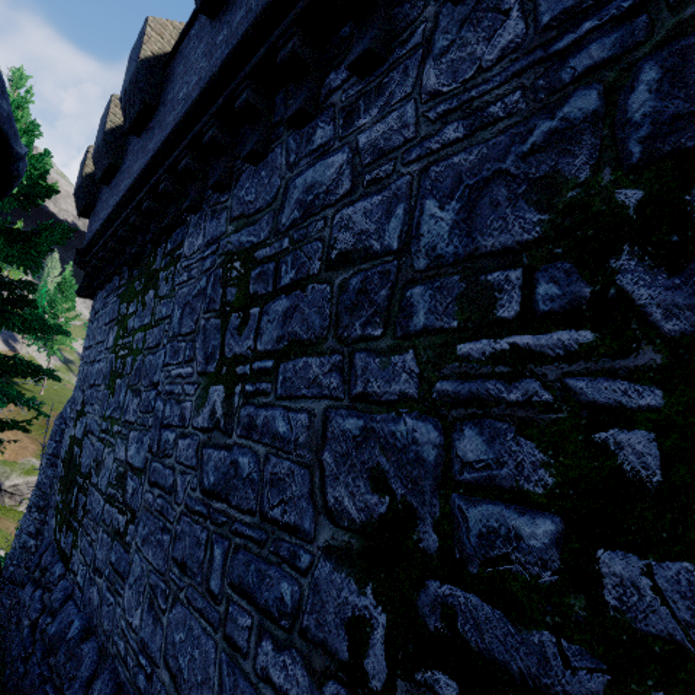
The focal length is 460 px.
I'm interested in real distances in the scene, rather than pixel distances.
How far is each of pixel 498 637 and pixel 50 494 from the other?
14.1 m

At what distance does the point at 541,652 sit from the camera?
6.89 feet

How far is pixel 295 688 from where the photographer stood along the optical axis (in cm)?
331

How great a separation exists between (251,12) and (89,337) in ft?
33.5

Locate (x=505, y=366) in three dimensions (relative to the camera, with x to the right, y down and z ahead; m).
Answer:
(0.81, 0.09, 2.44)

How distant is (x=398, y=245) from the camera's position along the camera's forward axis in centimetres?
324

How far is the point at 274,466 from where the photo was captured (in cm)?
400

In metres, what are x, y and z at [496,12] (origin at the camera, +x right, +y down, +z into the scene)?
(0.95, -2.14, 2.88)

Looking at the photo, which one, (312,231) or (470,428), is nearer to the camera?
(470,428)

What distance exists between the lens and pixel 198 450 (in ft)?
17.5

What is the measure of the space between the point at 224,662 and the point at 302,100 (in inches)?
202

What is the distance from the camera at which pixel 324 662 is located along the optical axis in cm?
313

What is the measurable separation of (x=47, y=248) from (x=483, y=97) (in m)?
13.4

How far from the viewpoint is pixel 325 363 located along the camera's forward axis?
12.1 feet

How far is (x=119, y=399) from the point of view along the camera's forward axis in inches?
338

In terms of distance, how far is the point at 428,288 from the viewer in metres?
2.95

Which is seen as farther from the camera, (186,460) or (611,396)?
(186,460)

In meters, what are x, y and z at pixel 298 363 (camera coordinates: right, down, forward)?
(-0.43, 0.13, 3.99)

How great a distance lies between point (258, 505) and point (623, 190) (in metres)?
3.51

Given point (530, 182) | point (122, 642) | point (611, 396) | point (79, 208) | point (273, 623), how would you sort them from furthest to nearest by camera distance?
1. point (79, 208)
2. point (122, 642)
3. point (273, 623)
4. point (530, 182)
5. point (611, 396)

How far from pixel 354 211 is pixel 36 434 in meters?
56.0

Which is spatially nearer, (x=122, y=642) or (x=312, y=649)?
(x=312, y=649)

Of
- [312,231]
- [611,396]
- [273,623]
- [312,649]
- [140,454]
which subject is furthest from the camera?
[140,454]
